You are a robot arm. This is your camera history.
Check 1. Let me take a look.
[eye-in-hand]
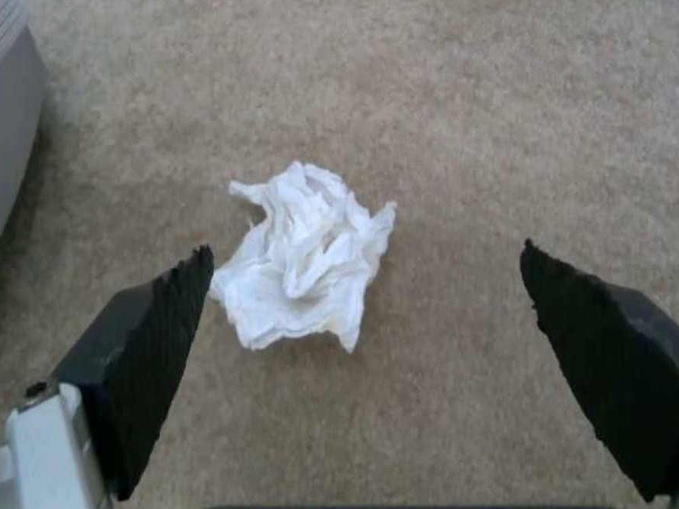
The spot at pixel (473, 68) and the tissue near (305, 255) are 19.6 cm apart.
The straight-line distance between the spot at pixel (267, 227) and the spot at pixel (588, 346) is 16.4 cm.
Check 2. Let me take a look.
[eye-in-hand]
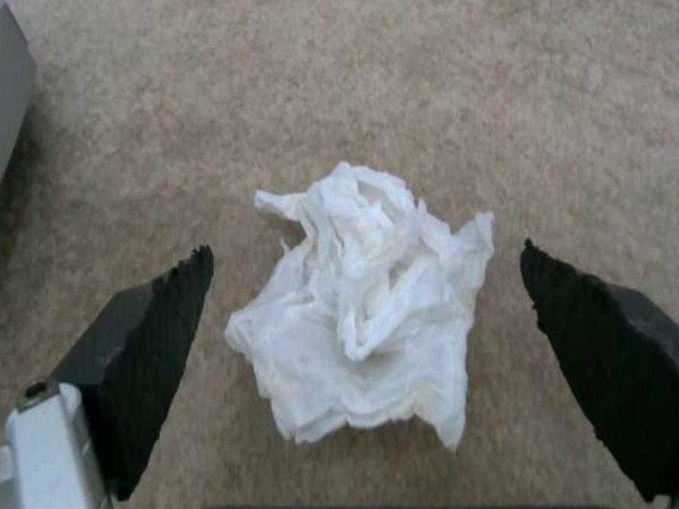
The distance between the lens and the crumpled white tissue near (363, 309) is 13.2 cm.
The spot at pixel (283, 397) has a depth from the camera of 11.5 cm.
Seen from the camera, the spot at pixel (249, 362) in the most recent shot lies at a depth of 15.6 cm.
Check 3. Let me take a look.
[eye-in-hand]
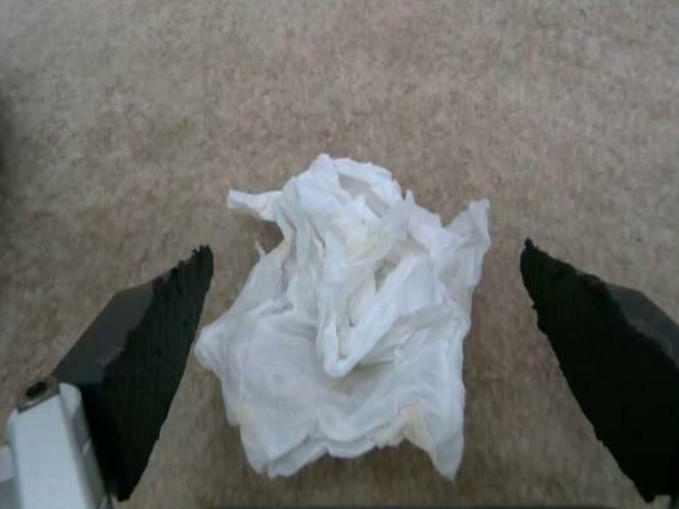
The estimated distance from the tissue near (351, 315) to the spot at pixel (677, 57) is 20.2 cm.
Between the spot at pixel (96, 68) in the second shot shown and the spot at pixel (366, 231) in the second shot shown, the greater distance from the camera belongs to the spot at pixel (96, 68) in the second shot shown.
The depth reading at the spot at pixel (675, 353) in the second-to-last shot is 7.3 cm.
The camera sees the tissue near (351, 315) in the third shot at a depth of 11.8 cm.
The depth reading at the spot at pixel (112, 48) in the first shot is 35.9 cm.
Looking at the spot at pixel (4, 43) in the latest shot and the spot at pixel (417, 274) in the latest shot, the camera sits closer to the spot at pixel (417, 274) in the latest shot.
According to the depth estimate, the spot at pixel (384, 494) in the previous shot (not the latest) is 12.9 cm from the camera.
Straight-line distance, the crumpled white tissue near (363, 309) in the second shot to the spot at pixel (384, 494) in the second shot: 4.9 cm.
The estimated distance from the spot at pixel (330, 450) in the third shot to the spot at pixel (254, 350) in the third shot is 3.5 cm.
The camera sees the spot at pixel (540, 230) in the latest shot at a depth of 15.3 cm.
